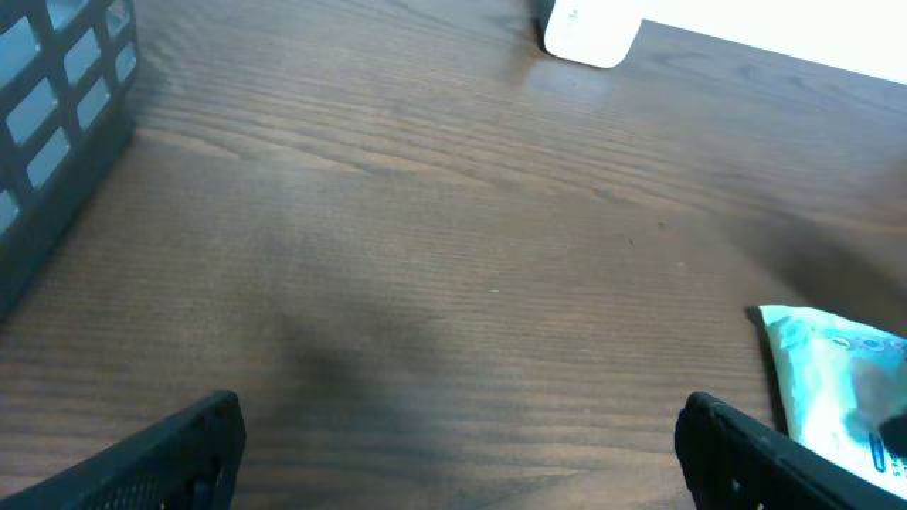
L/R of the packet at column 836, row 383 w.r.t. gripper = Right
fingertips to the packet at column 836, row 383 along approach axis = 12.4 cm
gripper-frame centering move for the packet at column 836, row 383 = Right 21.0 cm and down 10.1 cm
